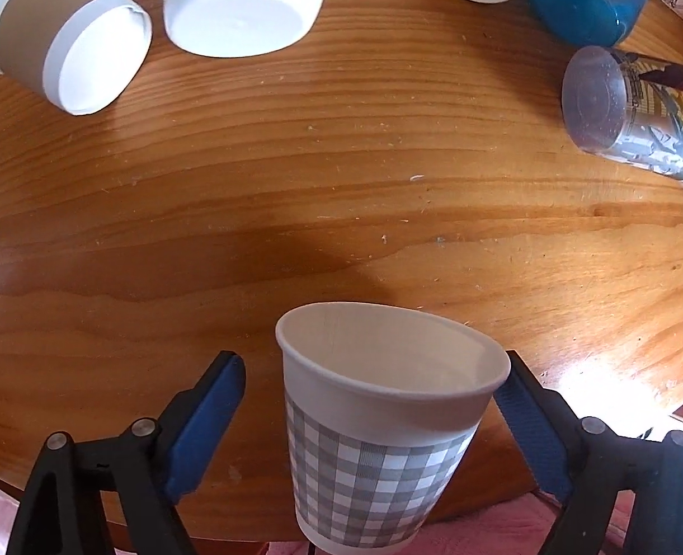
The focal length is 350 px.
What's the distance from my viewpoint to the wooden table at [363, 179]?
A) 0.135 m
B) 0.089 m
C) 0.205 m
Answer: A
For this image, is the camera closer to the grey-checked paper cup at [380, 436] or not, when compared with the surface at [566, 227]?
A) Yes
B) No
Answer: A
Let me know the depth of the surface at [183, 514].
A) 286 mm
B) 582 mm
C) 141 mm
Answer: C
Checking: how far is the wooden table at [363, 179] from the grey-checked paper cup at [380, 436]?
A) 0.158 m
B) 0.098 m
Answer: B
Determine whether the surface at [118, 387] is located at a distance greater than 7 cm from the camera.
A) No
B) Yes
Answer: B
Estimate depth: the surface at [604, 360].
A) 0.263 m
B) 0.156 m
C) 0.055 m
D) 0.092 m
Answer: B
